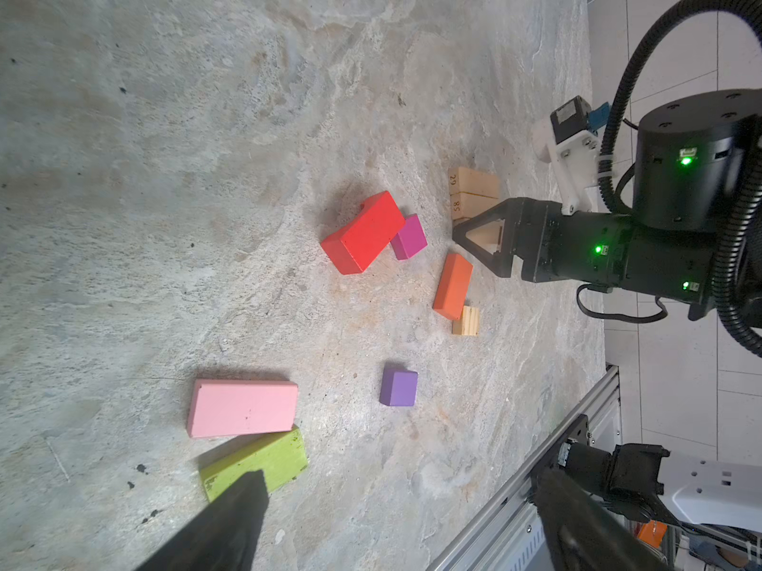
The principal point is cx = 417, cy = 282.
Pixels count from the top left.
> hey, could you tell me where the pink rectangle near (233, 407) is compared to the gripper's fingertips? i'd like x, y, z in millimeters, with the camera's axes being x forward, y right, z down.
[99, -102, 7]
